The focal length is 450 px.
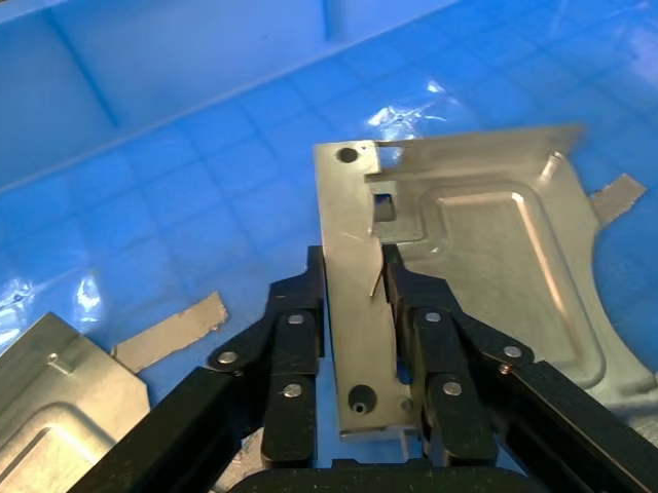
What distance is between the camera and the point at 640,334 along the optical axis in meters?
0.231

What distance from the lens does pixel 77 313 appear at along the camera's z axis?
0.255 meters

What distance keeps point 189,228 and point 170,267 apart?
0.029m

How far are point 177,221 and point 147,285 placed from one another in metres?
0.047

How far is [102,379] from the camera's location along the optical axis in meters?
0.230

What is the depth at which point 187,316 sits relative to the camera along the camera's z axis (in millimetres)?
248

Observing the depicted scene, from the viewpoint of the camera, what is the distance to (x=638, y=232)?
0.264m

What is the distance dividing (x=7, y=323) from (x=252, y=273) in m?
0.144

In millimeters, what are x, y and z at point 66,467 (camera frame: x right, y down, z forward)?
(-125, 106, 209)

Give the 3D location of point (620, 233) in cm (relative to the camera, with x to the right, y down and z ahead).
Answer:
(17.2, -0.8, 26.4)

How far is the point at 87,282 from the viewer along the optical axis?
0.265 meters

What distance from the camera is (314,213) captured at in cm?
28.3

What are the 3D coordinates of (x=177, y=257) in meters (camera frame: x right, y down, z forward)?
(-0.092, 0.007, 0.271)

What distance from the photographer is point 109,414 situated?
0.722 feet

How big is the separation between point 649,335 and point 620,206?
8.4 cm

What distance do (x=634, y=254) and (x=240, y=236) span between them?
23.1 centimetres

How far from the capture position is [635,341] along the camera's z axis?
229 mm

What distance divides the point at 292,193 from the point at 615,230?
0.197m
